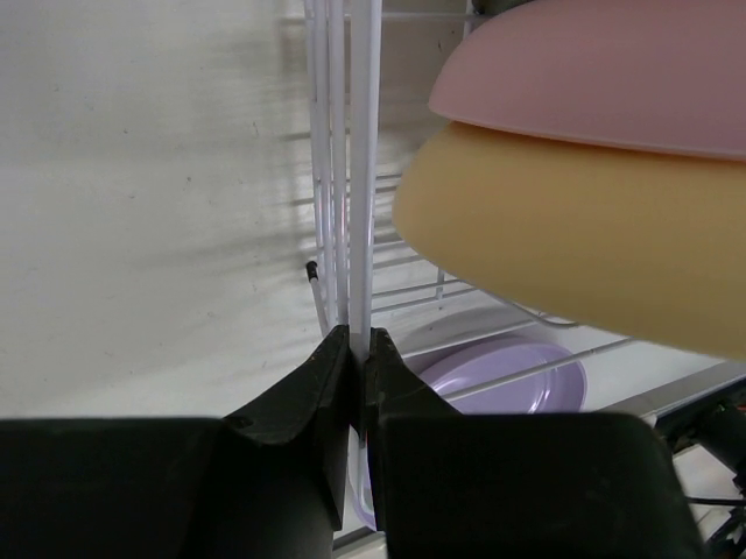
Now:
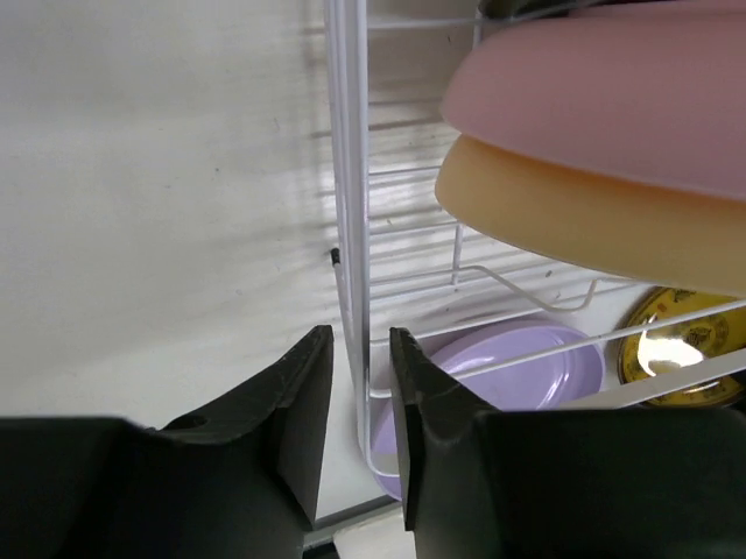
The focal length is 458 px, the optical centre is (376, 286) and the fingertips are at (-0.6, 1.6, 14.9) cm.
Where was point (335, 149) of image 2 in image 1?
[314, 153]
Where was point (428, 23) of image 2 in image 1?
[418, 15]
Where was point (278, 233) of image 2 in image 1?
[253, 244]
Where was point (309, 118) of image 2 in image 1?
[284, 118]
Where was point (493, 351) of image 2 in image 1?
[476, 370]
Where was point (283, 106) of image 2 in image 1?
[257, 105]
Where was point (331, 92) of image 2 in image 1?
[311, 87]
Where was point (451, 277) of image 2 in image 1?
[436, 291]
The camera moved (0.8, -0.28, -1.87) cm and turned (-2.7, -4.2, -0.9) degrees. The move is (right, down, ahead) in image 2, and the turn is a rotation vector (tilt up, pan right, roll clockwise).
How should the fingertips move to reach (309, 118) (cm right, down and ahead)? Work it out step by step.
In image 1: (284, 118)
Lens distortion: small
Without the rotation = (284, 118) rotated by (2.7, 4.2, 0.9) degrees = (320, 94)
Disparity in y = 94 - 118 = -24 px
Pixels from centre = 94 - 286 = -192 px
Depth = (focal length * move down - pixels from centre * move ahead) / disparity = (458 * (-0.28) - (-192) * (-1.87)) / (-24) = (-128.24 - 359.04) / (-24) = -487.28 / (-24) = 20.3 cm
Right of the camera = (x - centre x) * depth / focal length = (309 - 376) * 20.3 / 458 = -3.0 cm
Down from the camera = (y - centre y) * depth / focal length = (118 - 286) * 20.3 / 458 = -7.4 cm
From the fingertips = (right, down, depth) - fingertips = (-3.0, -7.4, 20.3) - (-0.6, 1.6, 14.9) = (-2.4, -9.0, 5.4) cm
Would closing now pinch that exact spot? no
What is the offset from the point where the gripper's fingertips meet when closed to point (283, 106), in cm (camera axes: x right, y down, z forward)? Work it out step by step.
In image 1: (257, 105)
Lens distortion: small
Without the rotation = (257, 105) rotated by (2.7, 4.2, 0.9) degrees = (293, 81)
Disparity in y = 81 - 106 = -25 px
Pixels from centre = 81 - 286 = -205 px
Depth = (focal length * move down - pixels from centre * move ahead) / disparity = (458 * (-0.28) - (-205) * (-1.87)) / (-25) = (-128.24 - 383.35) / (-25) = -511.59 / (-25) = 20.5 cm
Right of the camera = (x - centre x) * depth / focal length = (283 - 376) * 20.5 / 458 = -4.2 cm
Down from the camera = (y - centre y) * depth / focal length = (106 - 286) * 20.5 / 458 = -8.1 cm
From the fingertips = (right, down, depth) - fingertips = (-4.2, -8.1, 20.5) - (-0.6, 1.6, 14.9) = (-3.6, -9.7, 5.6) cm
Would closing now pinch that exact spot? no
